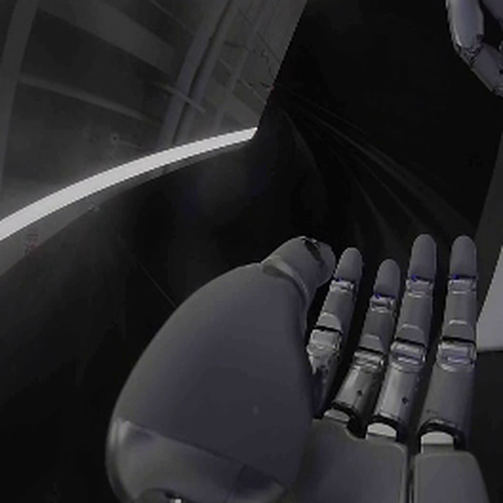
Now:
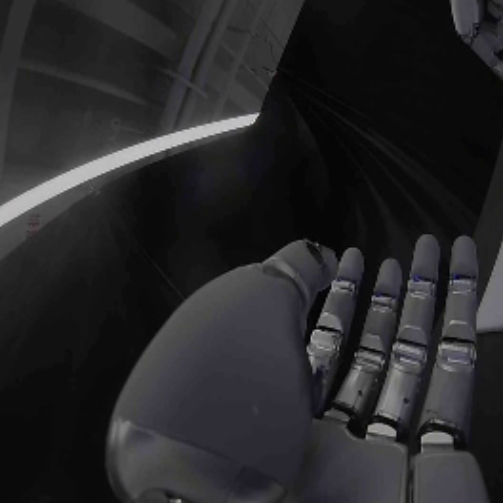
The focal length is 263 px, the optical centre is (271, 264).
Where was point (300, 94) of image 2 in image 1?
[297, 109]
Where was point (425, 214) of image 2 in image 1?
[423, 227]
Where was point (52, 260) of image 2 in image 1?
[52, 276]
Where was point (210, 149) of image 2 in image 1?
[209, 166]
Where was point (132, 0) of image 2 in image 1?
[131, 16]
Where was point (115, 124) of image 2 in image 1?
[113, 139]
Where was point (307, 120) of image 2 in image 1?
[305, 136]
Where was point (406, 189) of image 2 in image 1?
[404, 202]
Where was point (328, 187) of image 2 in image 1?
[326, 202]
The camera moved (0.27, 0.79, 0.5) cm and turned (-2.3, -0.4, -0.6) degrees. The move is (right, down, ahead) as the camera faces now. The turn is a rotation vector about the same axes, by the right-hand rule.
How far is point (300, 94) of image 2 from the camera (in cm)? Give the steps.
Same point in image 1: (297, 109)
Lens distortion: too large to triangulate
Estimated depth: about 122.4 cm
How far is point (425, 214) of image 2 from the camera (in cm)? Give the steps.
Same point in image 1: (423, 227)
Lens distortion: too large to triangulate
Estimated depth: about 94.8 cm
